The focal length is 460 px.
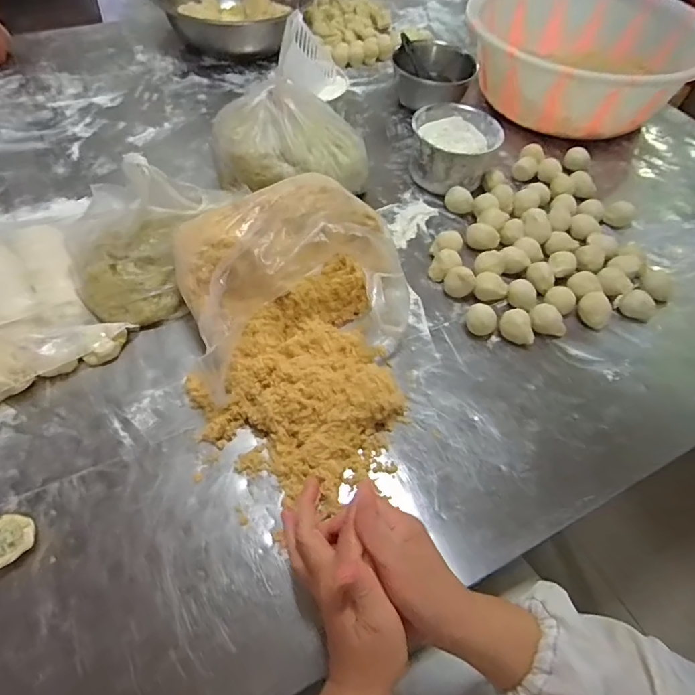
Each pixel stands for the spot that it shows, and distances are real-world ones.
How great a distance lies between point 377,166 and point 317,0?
0.608 m

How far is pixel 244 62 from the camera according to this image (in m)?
1.037

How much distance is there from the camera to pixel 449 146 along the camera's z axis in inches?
32.19

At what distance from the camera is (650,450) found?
56.1cm

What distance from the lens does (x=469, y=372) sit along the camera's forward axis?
1.996ft

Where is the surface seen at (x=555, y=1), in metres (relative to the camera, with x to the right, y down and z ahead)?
(0.494, -0.821, 1.093)

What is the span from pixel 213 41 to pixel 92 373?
849 mm

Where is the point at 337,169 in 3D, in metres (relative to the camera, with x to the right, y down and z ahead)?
(-0.016, -0.273, 0.704)

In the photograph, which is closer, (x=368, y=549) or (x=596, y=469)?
(x=368, y=549)

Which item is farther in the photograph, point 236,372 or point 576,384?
point 576,384

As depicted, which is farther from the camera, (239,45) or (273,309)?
(239,45)

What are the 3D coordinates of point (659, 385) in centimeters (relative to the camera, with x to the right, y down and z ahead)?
(41.0, 5.1, 60.6)

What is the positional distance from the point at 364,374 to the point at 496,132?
0.530m

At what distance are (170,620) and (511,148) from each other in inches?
36.85

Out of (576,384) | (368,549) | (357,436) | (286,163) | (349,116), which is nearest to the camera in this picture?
(368,549)

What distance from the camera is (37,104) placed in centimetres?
90.6

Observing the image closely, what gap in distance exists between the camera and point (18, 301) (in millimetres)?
589

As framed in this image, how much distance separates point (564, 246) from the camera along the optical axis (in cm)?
70.3

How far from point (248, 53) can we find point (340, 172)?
1.846ft

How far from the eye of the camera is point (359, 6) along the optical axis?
1.144 m

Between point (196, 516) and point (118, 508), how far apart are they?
0.276ft

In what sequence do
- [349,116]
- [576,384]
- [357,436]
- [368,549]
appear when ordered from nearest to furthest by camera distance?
[368,549] → [357,436] → [576,384] → [349,116]

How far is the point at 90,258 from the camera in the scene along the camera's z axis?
607 mm
